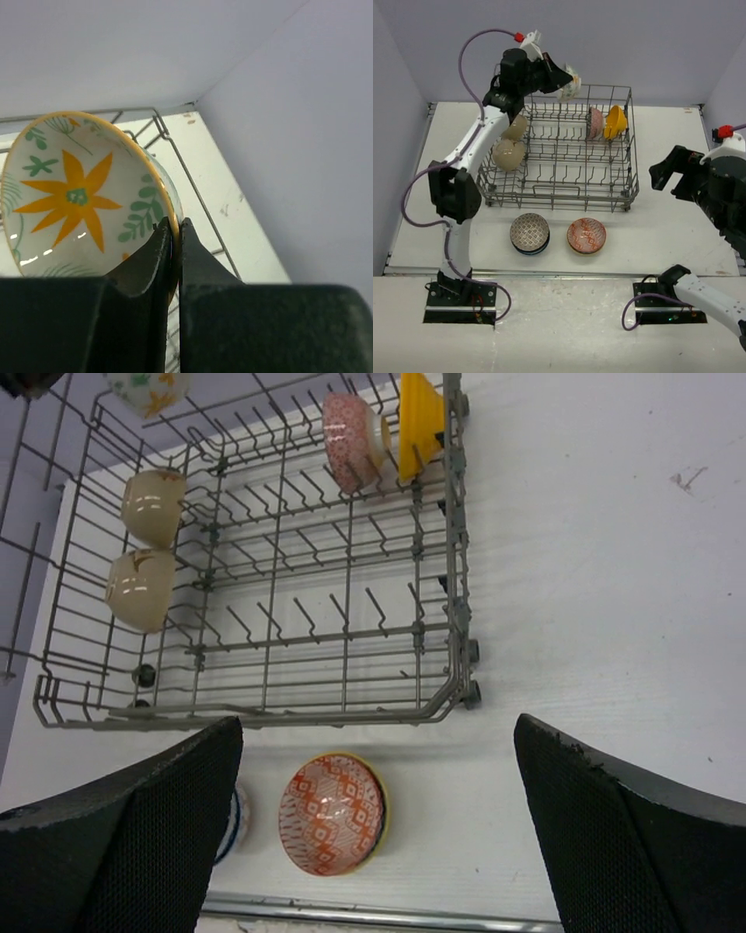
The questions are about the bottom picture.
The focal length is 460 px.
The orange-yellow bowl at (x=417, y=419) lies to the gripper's right.
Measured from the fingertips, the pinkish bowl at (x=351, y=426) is 445 millimeters away.
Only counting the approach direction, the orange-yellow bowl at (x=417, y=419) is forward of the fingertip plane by 406 millimeters.
